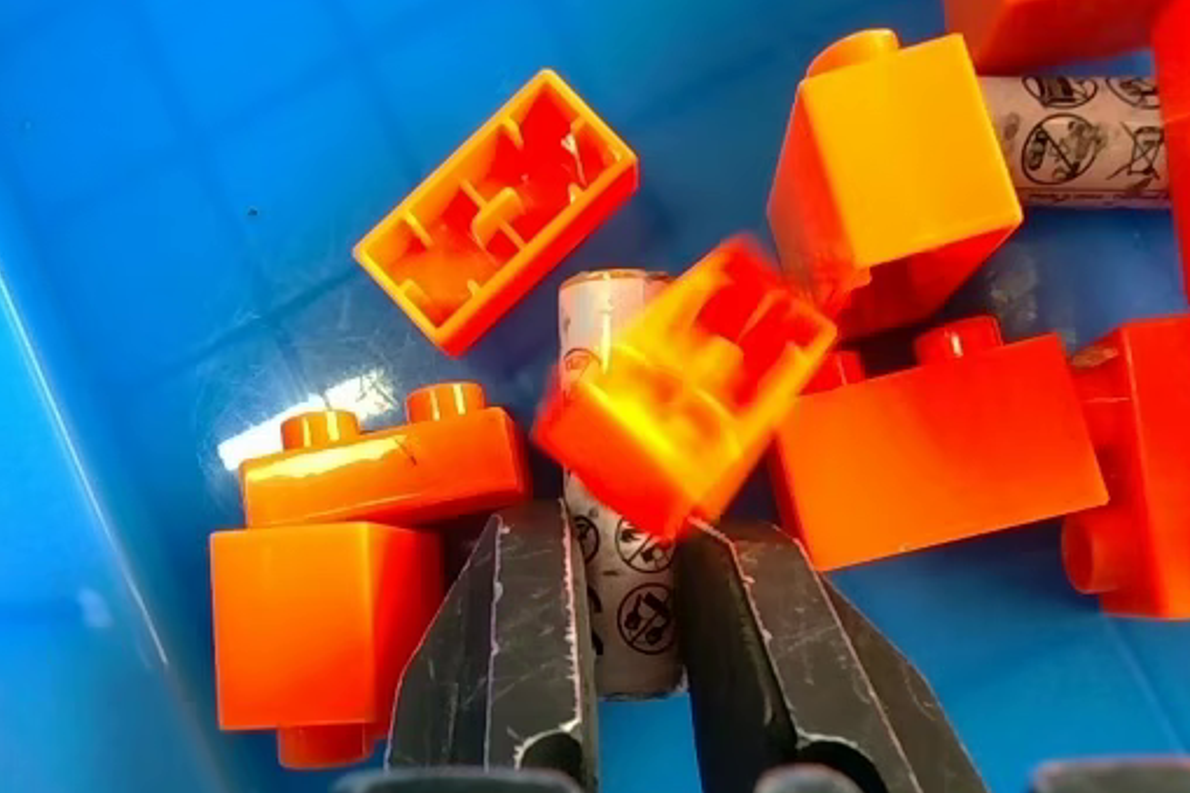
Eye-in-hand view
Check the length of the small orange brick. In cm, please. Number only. 2.8
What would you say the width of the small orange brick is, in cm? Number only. 1.6
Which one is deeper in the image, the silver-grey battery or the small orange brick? silver-grey battery
